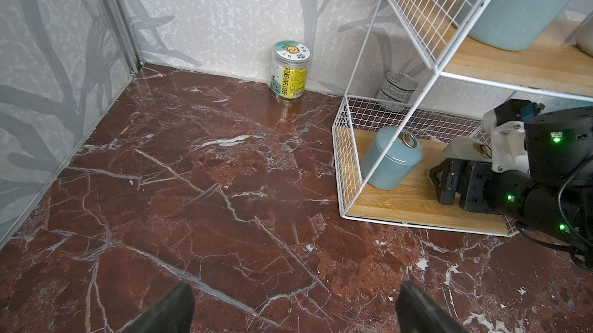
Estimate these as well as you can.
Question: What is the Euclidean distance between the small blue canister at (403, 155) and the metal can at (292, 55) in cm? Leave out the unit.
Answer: 28.5

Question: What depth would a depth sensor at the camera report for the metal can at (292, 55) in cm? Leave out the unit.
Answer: 46.8

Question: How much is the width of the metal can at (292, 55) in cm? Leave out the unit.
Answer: 7.5

